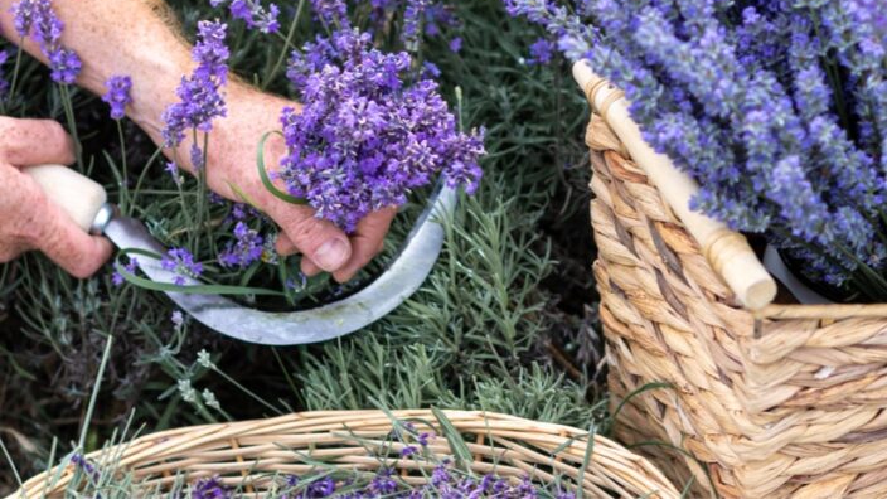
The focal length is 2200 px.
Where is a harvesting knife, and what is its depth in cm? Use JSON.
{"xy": [232, 313], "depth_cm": 135.5}
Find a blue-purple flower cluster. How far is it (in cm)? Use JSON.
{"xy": [199, 93], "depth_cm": 125.9}
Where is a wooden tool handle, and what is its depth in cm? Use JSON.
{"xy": [69, 192], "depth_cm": 133.1}
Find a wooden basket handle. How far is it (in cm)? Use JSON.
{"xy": [682, 197], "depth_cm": 115.1}
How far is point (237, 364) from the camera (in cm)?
148.0
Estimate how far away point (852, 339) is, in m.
1.127
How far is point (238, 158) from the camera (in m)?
1.332
